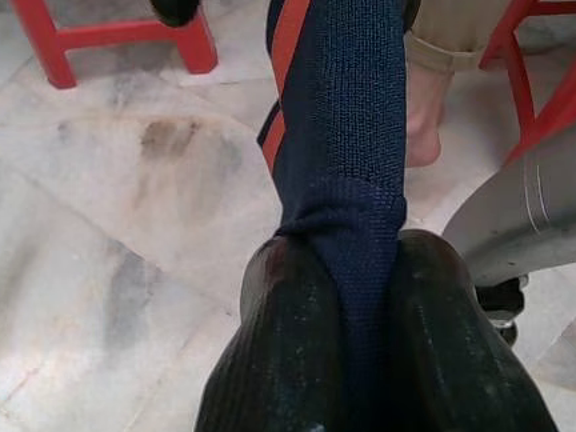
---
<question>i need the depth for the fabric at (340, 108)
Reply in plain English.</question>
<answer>Approximately 8.6 centimeters.</answer>
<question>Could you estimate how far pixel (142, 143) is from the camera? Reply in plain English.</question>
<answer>About 103.1 centimeters.</answer>
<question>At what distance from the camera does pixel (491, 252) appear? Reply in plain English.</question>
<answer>Somewhere near 40.4 centimeters.</answer>
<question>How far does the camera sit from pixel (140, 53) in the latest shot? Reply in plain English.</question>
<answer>Around 112.0 centimeters.</answer>
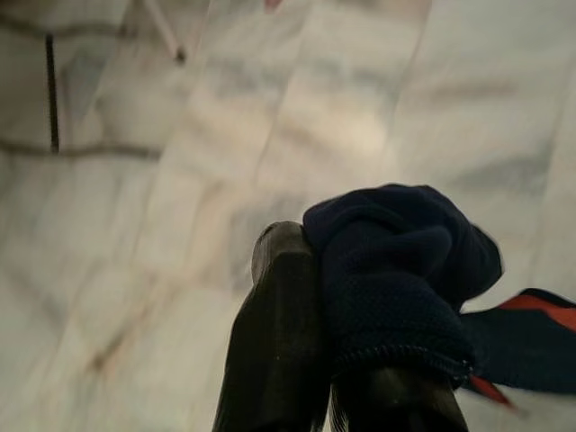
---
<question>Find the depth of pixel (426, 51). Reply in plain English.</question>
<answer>It's roughly 87.0 centimeters from the lens.</answer>
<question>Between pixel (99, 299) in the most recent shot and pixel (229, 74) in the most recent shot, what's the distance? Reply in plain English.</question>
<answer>Best guess: 65.4 centimeters.</answer>
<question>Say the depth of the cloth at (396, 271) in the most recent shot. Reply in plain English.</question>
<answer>Roughly 6.5 centimeters from the viewpoint.</answer>
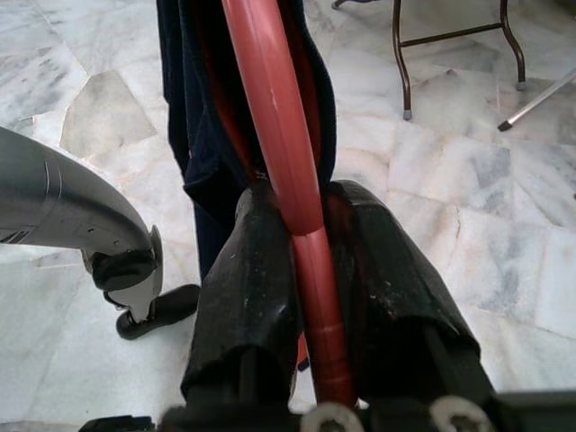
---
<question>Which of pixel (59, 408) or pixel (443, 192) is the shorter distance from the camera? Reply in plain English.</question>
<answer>Pixel (59, 408), it seems.</answer>
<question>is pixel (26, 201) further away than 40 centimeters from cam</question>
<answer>No</answer>
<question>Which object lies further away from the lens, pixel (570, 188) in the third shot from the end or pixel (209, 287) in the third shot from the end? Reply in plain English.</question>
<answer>It would be pixel (209, 287) in the third shot from the end.</answer>
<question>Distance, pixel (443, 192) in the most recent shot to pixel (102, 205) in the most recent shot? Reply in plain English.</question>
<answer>They're about 90.5 centimeters apart.</answer>
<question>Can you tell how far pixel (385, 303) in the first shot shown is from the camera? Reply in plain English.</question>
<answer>I'd say 7.3 centimeters.</answer>
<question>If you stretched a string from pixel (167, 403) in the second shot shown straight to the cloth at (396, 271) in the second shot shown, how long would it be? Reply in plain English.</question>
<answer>83.5 centimeters or so.</answer>
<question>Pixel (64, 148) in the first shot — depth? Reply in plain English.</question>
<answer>It's roughly 103.6 centimeters from the lens.</answer>
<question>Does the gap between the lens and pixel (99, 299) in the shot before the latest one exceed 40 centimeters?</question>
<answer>Yes</answer>
